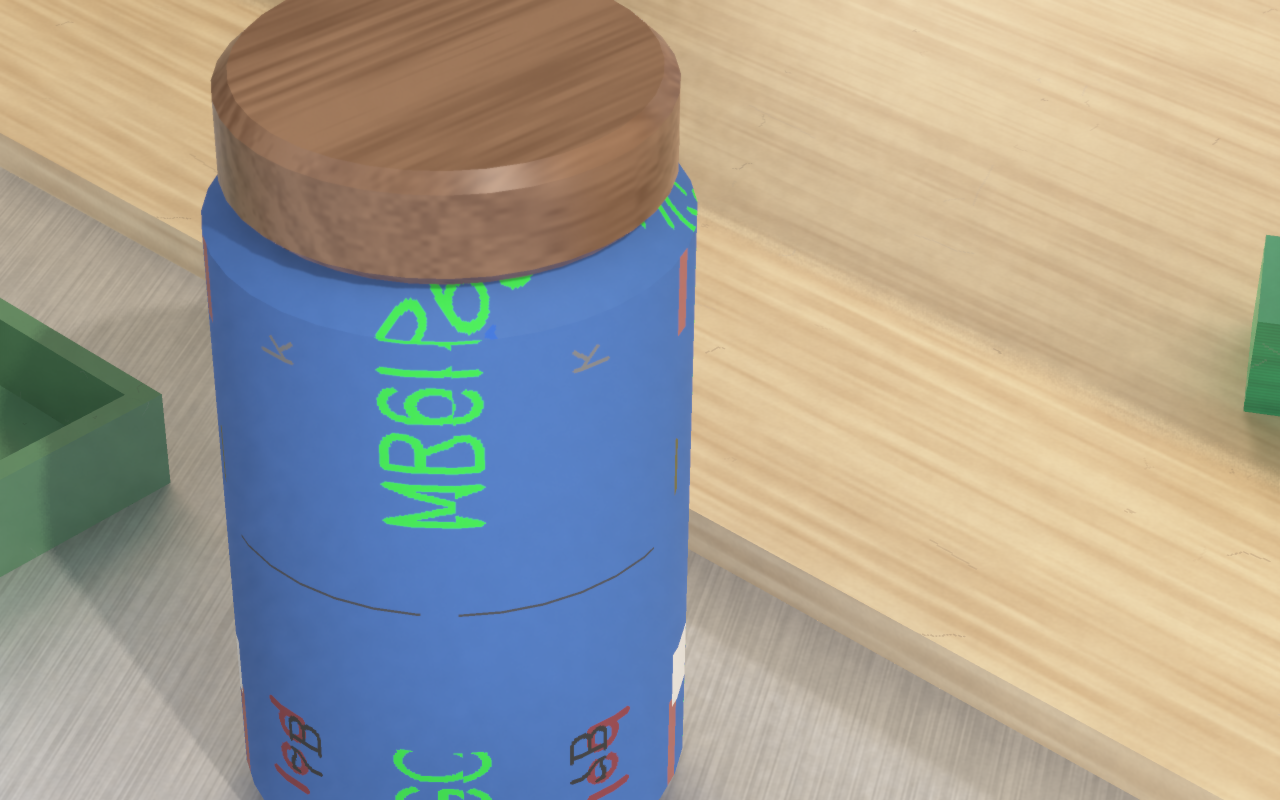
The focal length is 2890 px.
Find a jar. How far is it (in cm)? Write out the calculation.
Pixel: (454, 397)
Edges: (216, 400), (691, 400)
Size in the image = 691 − 216 = 475 px
Actual size ≈ 5.9 cm
Distance = focal length × actual size ÷ size in the image = 2890 × 5.9 ÷ 475 = 35.9 cm
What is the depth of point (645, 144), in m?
0.335
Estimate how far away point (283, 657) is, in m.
0.370
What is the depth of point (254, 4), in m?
0.584
